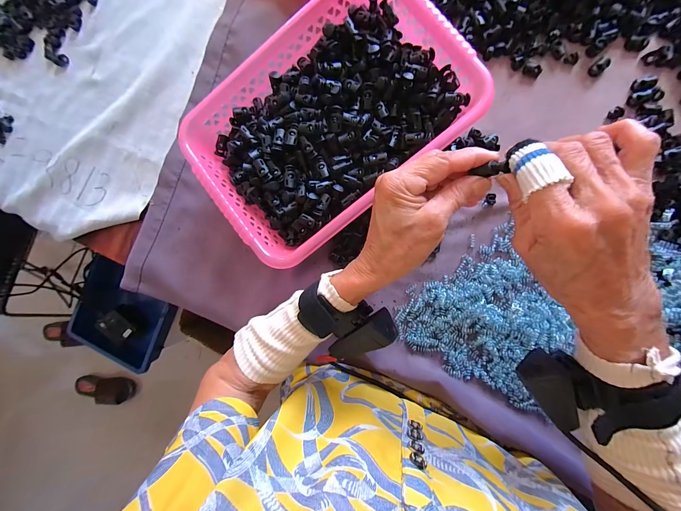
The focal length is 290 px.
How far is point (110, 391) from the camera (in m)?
0.954
